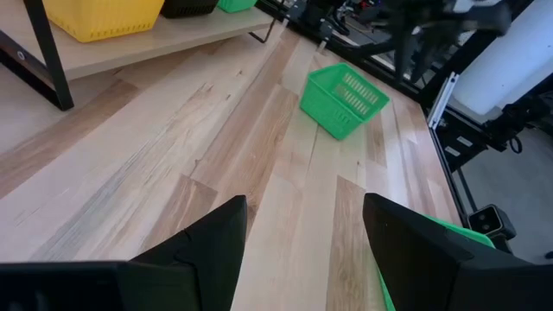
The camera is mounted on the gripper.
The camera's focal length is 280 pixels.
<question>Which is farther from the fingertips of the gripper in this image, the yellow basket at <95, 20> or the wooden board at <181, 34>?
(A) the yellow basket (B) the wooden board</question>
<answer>(B)</answer>
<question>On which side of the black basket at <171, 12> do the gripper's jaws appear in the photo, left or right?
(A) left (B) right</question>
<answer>(B)</answer>
